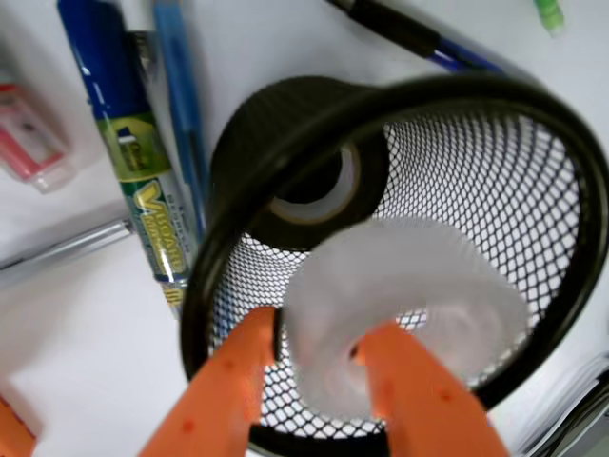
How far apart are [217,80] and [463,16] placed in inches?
4.27

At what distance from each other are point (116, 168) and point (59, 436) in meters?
0.186

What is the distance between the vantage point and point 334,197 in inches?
6.23

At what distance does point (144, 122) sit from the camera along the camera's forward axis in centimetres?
11.5

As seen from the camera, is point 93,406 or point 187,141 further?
point 93,406

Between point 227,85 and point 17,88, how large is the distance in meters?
0.069

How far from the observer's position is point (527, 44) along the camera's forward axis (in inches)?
6.01

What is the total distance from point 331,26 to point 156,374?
0.200 m

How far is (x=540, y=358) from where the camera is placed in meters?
0.088

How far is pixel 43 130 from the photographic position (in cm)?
11.1

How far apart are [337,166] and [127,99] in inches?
3.37

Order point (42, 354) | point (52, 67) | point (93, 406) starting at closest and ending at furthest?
point (52, 67), point (42, 354), point (93, 406)

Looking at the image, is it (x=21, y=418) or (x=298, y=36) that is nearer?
(x=298, y=36)

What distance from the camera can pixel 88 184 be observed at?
0.437 ft

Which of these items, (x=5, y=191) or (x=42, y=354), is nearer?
(x=5, y=191)

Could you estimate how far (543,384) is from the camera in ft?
1.030

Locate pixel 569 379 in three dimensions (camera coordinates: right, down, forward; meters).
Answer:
(0.254, 0.145, 0.323)

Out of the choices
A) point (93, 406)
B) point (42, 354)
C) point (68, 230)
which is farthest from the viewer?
point (93, 406)

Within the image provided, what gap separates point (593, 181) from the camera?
63 millimetres

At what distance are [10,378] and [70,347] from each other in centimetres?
3.8

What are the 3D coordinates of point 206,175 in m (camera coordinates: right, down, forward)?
(-0.046, -0.025, 0.138)

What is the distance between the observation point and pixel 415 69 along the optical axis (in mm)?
145

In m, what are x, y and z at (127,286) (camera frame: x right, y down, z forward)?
(-0.091, 0.025, 0.158)
